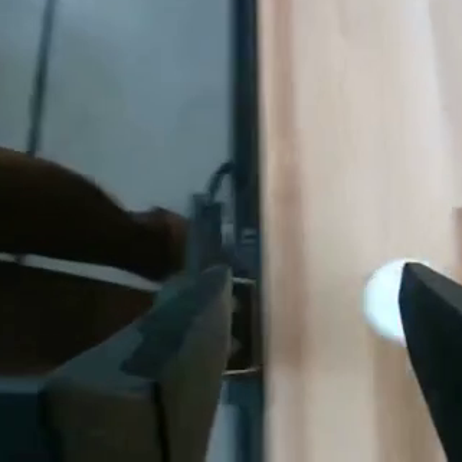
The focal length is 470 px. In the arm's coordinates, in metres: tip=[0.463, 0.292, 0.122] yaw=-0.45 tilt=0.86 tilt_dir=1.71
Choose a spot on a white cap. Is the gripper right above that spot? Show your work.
White cap: at (380, 301)
Spot straight below the gripper: (442, 317)
Offset right in the picture ≈ -0.004 m
Offset up in the picture ≈ 0.000 m
Picture right, in the arm's axes = (cos(yaw), sin(yaw)) = (cos(-0.45), sin(-0.45)) = (0.900, -0.435)
Picture up, in the arm's axes = (-sin(yaw), cos(yaw)) = (0.435, 0.900)
Move = offset right · picture right + offset up · picture up = -0.004 · (0.900, -0.435) + 0.000 · (0.435, 0.900) = (-0.004, 0.002) m
Target = tip + move = (0.463, 0.292) + (-0.004, 0.002) = (0.459, 0.294) m
Length of the move = √((-0.004)² + 0.002²) = 0.004 m
Lined up (within 0.02 m)? 0.004 < 0.02, so yes
